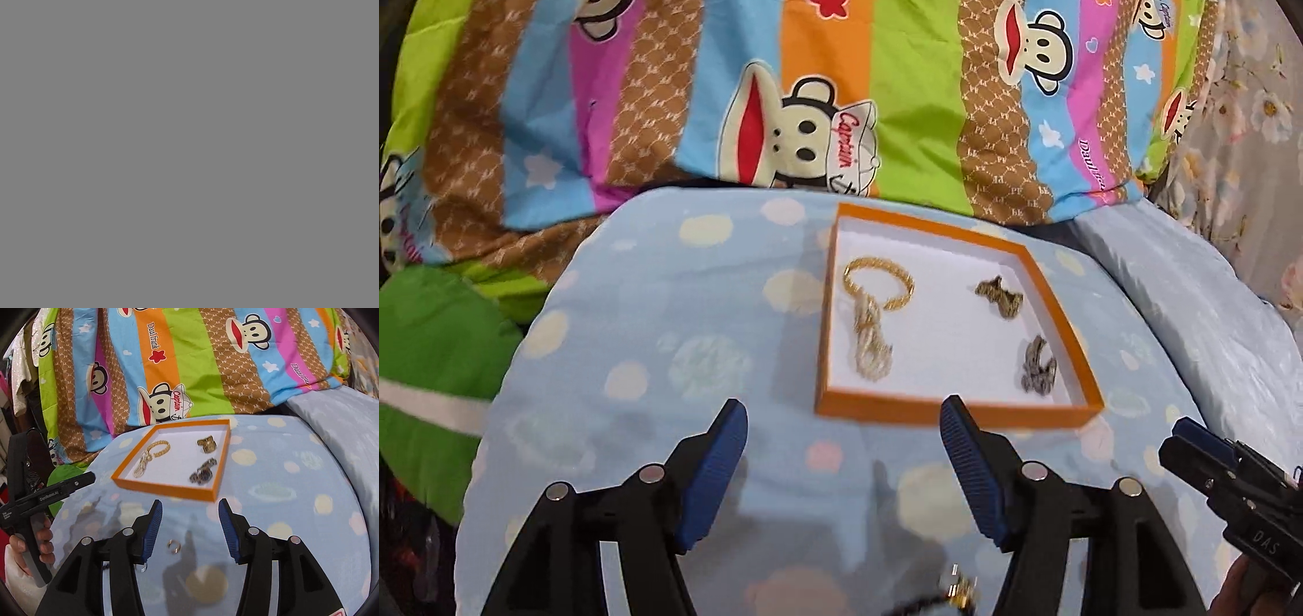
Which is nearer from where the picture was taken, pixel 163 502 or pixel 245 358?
pixel 163 502

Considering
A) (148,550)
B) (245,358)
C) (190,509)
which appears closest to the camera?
(148,550)

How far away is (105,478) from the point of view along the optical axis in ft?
1.066

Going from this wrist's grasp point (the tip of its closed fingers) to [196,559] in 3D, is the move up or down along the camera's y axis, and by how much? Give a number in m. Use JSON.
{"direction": "down", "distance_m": 0.073}

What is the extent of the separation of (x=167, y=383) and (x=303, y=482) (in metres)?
0.523

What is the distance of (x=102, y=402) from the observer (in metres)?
0.574

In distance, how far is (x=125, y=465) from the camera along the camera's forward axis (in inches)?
11.85

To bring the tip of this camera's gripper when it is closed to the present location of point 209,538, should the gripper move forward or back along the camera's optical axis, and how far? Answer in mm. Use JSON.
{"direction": "forward", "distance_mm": 37}

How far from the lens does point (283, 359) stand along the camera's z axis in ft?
1.203

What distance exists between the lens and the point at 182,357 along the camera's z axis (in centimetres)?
44.5

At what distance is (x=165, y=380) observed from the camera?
476mm

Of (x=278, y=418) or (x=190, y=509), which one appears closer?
(x=190, y=509)

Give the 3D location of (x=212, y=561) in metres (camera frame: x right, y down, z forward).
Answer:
(0.025, 0.109, 0.143)

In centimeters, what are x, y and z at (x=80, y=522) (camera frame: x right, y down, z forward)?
(-23.5, 11.9, 23.3)

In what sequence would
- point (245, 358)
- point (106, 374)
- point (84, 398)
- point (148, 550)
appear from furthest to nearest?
point (106, 374)
point (84, 398)
point (245, 358)
point (148, 550)

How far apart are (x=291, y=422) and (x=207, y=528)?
0.340 meters

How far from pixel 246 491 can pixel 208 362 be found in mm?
469

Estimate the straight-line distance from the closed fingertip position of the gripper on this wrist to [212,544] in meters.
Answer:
0.069

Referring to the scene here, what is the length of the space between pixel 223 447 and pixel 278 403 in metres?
0.295

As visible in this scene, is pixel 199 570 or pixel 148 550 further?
pixel 199 570

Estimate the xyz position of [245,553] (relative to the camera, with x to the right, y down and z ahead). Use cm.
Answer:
(2.9, 4.5, 6.3)

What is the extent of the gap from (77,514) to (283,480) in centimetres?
41.9

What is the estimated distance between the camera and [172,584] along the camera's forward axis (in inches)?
5.13

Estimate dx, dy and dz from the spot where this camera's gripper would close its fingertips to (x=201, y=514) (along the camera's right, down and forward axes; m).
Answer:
(0.015, 0.028, 0.066)

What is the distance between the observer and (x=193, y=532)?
179 millimetres

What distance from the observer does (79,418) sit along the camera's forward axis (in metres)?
0.484

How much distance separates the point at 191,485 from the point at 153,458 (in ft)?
0.431
